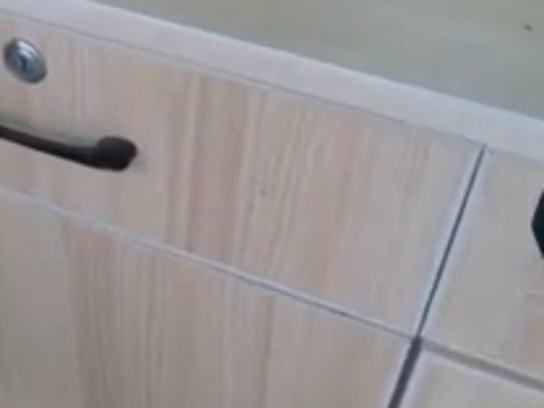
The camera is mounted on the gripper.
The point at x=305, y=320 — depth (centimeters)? The camera is 39.7 cm from the point at x=305, y=320.
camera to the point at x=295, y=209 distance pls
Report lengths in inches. About 13.8 in from the camera.
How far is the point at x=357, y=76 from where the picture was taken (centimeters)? Somewhere near 31.8 cm.
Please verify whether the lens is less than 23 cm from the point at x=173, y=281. No
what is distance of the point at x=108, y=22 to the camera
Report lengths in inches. It's about 13.1 in away.
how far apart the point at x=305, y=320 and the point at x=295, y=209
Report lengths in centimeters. About 7.0 cm apart.
